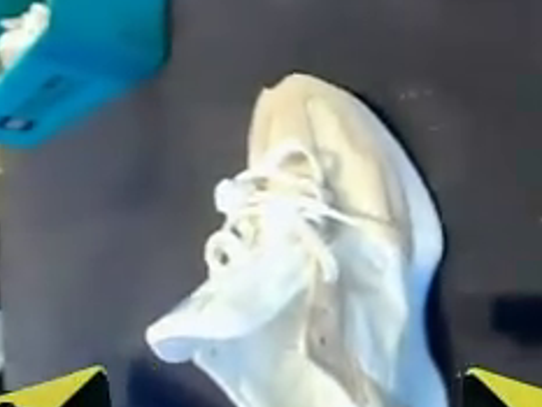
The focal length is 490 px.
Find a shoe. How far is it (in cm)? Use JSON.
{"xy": [305, 324], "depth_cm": 21.4}
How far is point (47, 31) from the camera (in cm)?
38.3
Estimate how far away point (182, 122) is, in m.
0.459
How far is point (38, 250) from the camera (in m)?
0.679
